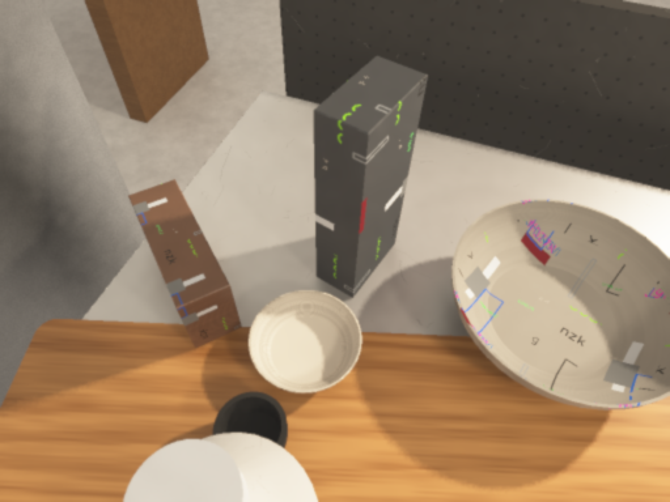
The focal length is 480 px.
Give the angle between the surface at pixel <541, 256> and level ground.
32 deg
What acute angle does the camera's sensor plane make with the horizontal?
37 deg
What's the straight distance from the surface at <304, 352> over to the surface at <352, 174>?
6 inches
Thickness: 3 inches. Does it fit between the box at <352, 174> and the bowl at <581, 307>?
No
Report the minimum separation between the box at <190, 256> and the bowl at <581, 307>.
6 inches
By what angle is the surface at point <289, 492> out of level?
62 deg
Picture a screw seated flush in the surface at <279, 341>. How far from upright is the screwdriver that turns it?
2 deg
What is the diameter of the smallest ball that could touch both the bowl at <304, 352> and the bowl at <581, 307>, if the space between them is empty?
3 inches
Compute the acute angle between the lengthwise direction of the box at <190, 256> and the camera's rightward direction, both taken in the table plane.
60 deg
